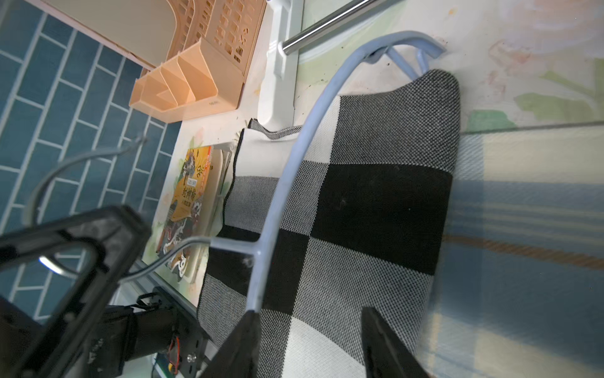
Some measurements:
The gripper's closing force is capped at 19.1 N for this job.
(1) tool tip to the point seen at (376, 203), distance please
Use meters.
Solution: 0.130
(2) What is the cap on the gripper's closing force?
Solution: 19.1 N
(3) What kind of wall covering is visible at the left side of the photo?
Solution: The left side shows blue rectangular tiles with pale lines between them.
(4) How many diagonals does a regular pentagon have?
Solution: Five
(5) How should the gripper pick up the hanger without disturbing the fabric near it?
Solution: Grip it gently by its thin plastic frame and lift slowly, checking that it doesn't snag the fabric.
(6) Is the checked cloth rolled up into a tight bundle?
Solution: No, it's spread out.
